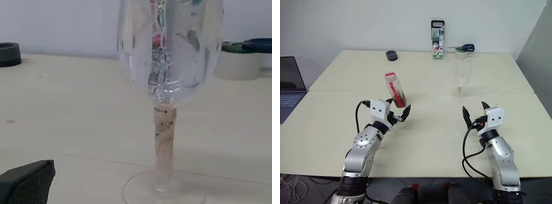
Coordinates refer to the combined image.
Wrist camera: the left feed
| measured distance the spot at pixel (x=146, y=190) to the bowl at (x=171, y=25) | 137 millimetres |
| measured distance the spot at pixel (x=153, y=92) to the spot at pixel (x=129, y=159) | 114 millimetres |
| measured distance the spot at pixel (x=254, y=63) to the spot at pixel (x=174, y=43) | 362 millimetres |
